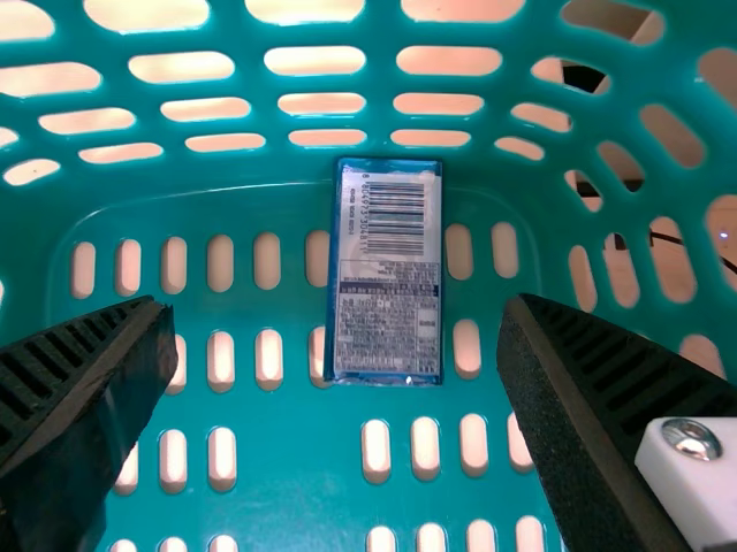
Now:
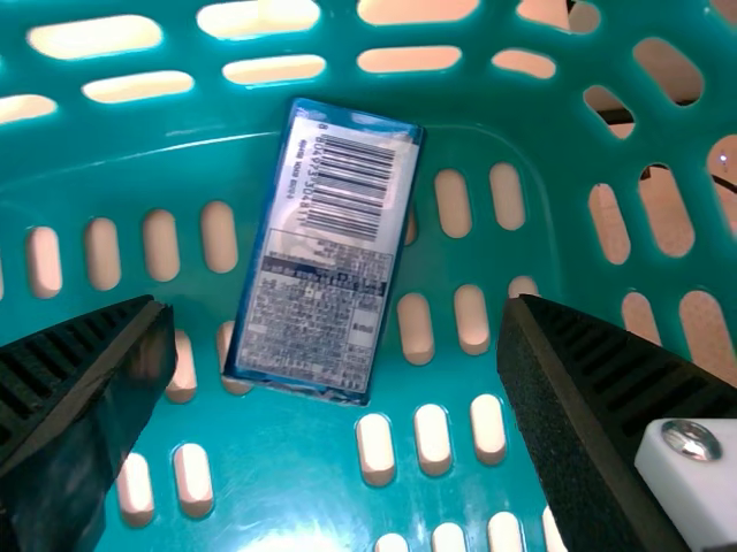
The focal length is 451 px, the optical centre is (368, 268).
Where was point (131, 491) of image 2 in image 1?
[171, 462]
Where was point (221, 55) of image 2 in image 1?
[289, 125]
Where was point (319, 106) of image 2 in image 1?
[361, 161]
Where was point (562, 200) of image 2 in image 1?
[550, 256]
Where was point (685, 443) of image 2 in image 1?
on the gripper
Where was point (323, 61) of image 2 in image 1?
[363, 133]
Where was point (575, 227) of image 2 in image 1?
[558, 279]
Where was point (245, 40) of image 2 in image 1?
[307, 117]
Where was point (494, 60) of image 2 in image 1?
[496, 143]
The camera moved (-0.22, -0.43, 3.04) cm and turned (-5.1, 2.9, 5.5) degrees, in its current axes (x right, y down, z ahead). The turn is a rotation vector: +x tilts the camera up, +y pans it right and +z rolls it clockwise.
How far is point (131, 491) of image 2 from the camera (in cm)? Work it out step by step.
In image 1: (171, 462)
Lens distortion: small
Without the rotation = (171, 462) rotated by (5.1, -2.9, -5.5) degrees = (168, 438)
Parallax in y = 438 - 491 = -53 px
Pixels from centre = 438 - 268 = 170 px
Depth = (focal length * move down - pixels from centre * move ahead) / parallax = (451 * (-0.43) - 170 * 3.04) / (-53) = (-193.93 - 516.8) / (-53) = -710.73 / (-53) = 13.4 cm
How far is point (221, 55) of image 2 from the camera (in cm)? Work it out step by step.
In image 1: (289, 125)
Lens distortion: small
Without the rotation = (289, 125) rotated by (5.1, -2.9, -5.5) degrees = (246, 87)
Parallax in y = 87 - 55 = 32 px
Pixels from centre = 87 - 268 = -181 px
Depth = (focal length * move down - pixels from centre * move ahead) / parallax = (451 * (-0.43) - (-181) * 3.04) / 32 = (-193.93 - (-550.24)) / 32 = 356.31 / 32 = 11.1 cm
